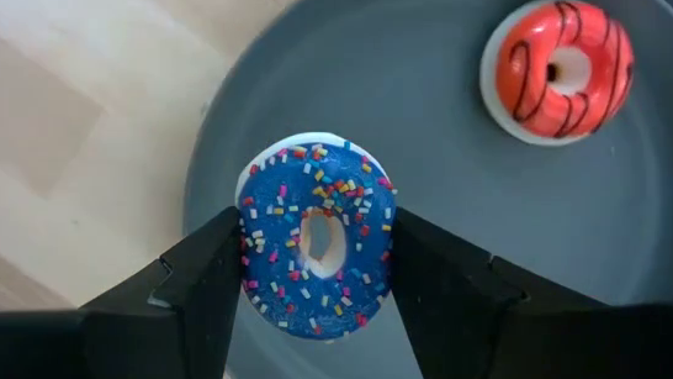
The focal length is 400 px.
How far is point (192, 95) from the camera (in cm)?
15.4
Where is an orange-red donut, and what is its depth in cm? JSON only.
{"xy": [557, 69], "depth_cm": 13.6}
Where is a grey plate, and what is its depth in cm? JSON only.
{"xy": [446, 187], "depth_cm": 15.6}
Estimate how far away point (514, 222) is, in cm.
15.7
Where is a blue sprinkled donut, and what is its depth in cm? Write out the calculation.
Position in the image: (314, 206)
Edge pixels: (315, 133), (315, 338)
Apparent span = 338 - 133 = 205 px
Actual span ~ 4.9 cm
Depth = focal length * actual span / apparent span = 400 * 4.9 / 205 = 9.6 cm
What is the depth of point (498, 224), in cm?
15.8
